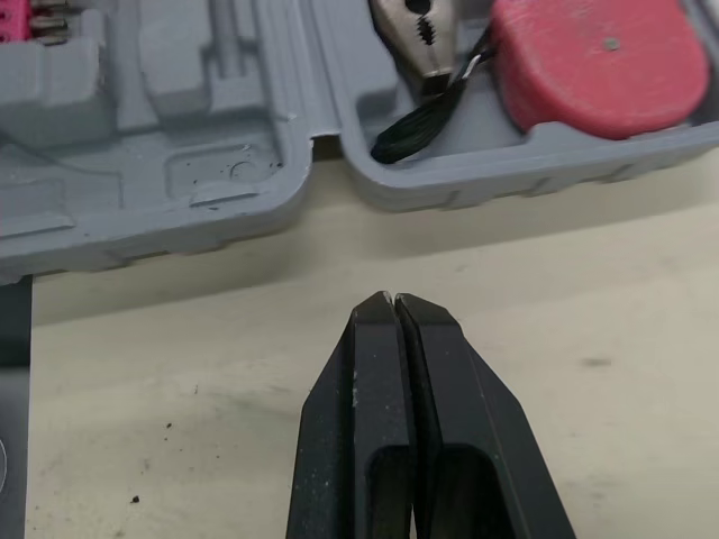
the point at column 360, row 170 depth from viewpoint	106 mm
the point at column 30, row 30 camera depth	124 mm
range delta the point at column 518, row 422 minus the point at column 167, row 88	-53 mm
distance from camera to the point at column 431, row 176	106 mm
